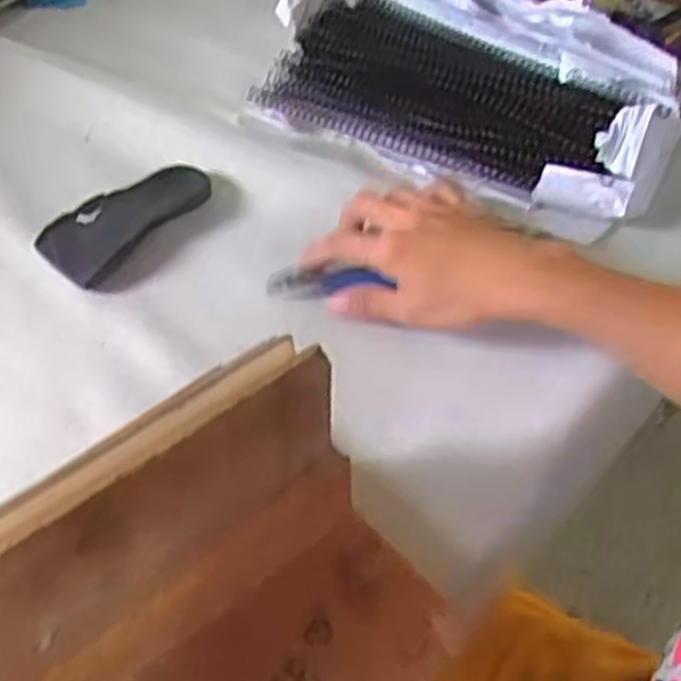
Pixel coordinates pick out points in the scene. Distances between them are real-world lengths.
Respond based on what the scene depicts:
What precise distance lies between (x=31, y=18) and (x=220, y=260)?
0.331 meters

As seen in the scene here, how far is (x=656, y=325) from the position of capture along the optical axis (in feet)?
1.490

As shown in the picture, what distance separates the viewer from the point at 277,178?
61.8 cm

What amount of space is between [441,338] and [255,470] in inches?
7.14

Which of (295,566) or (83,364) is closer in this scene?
(295,566)

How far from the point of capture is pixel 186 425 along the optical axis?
338 mm

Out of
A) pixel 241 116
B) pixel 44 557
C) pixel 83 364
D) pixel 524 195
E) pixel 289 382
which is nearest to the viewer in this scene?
pixel 44 557

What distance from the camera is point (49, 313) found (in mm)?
540

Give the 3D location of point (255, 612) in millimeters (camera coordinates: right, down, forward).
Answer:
(-39, 124, 403)

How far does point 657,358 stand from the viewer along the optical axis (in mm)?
458

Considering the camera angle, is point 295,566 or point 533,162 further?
point 533,162

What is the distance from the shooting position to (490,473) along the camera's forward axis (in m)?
0.480

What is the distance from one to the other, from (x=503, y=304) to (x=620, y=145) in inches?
5.72

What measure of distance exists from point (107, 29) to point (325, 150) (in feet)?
0.795

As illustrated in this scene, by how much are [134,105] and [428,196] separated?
0.276 metres

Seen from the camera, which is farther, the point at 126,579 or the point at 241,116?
the point at 241,116

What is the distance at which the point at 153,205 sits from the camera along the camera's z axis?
591 mm

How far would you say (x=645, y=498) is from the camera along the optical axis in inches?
52.24

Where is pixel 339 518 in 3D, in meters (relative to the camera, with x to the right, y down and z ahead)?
(0.000, 0.084, 0.419)

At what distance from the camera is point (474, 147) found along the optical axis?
0.613 metres

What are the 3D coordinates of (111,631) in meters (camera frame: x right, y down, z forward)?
(-0.095, 0.120, 0.363)

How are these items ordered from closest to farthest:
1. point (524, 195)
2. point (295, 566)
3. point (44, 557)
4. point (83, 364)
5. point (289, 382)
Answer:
1. point (44, 557)
2. point (289, 382)
3. point (295, 566)
4. point (83, 364)
5. point (524, 195)

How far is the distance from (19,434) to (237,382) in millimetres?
198
